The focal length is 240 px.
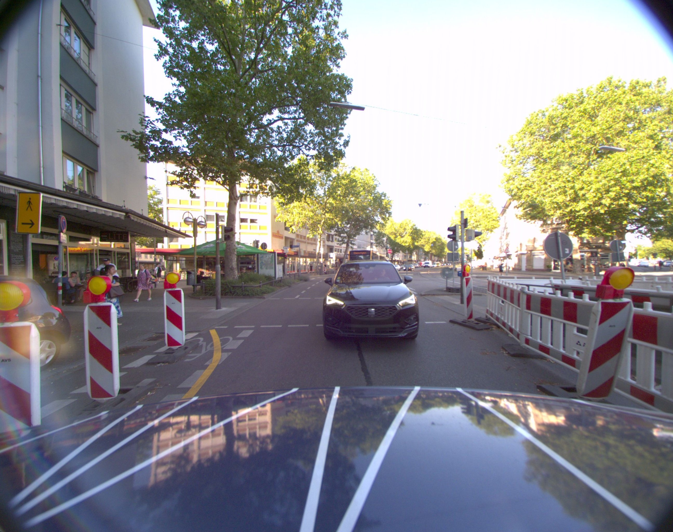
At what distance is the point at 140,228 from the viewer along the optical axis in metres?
12.6

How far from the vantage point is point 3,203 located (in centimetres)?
704

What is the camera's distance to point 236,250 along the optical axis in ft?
41.4

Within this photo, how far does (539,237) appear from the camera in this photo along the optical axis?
40.9m

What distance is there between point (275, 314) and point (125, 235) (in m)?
10.7

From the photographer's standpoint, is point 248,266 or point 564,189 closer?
point 564,189

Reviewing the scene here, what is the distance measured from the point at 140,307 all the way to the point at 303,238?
119ft

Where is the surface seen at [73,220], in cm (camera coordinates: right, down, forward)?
(-1080, -195, 964)

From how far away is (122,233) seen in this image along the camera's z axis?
12.6 meters

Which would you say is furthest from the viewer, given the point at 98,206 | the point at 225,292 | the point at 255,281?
the point at 255,281

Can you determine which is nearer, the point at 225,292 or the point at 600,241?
the point at 225,292

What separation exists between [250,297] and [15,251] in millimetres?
7834

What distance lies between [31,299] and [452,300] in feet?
38.4

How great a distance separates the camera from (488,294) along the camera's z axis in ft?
18.2

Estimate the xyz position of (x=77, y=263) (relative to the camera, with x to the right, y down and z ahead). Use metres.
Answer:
(-43.54, -0.96, 39.51)

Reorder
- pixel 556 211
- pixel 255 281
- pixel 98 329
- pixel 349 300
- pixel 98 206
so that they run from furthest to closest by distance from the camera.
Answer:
pixel 556 211 → pixel 255 281 → pixel 98 206 → pixel 349 300 → pixel 98 329

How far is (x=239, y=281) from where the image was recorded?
11979 millimetres

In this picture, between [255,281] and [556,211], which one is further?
[556,211]

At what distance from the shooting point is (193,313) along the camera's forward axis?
820cm

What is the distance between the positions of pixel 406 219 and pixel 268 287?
67991mm

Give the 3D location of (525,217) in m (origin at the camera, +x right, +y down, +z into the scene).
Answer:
(22.98, -6.26, 28.92)

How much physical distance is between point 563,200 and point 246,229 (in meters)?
36.0

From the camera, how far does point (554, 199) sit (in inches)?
971
